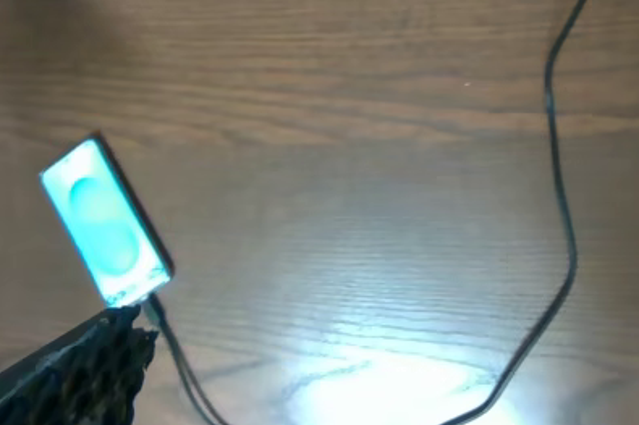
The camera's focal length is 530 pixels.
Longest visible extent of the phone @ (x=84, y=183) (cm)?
approximately 14.6 centimeters
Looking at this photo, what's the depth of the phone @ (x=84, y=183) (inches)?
approximately 18.2 inches
